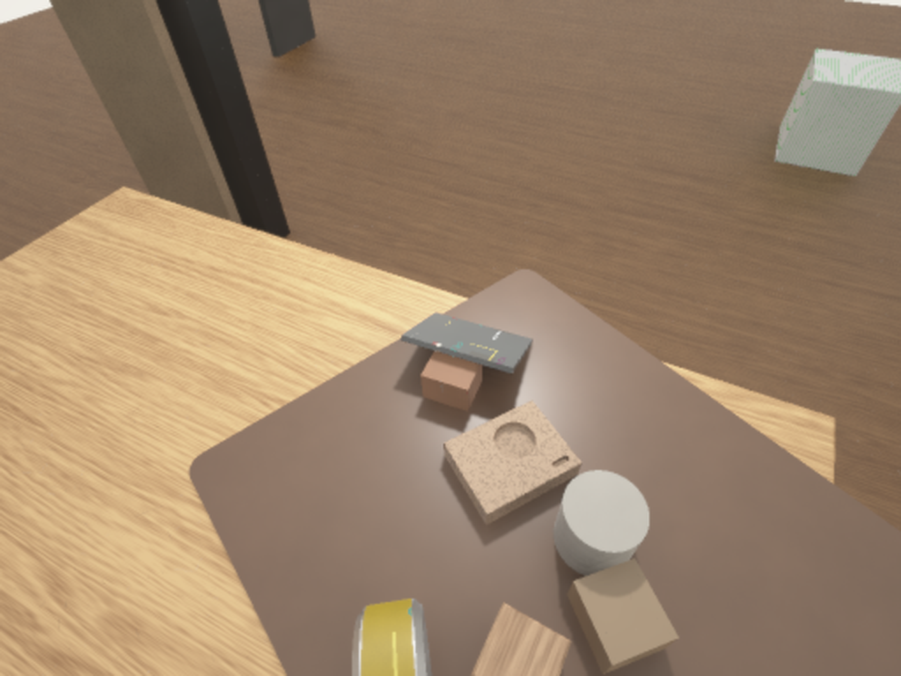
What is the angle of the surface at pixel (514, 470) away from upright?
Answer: ~90 degrees
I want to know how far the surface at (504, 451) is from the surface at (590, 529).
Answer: ~0.10 m
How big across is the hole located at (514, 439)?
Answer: ~0.03 m
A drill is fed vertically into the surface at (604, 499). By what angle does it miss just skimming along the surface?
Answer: ~90 degrees
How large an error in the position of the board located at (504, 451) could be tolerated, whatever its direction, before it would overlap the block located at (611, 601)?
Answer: ~0.07 m
